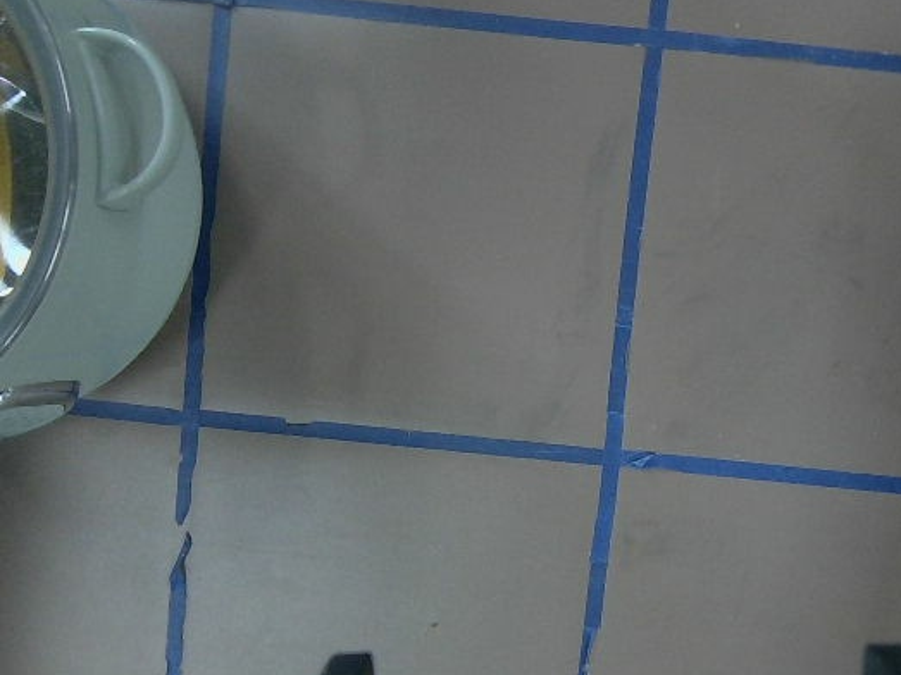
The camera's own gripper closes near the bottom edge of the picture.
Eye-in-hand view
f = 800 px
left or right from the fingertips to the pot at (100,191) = Left
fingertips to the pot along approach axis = 18 cm
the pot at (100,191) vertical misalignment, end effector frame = Up: 12 cm
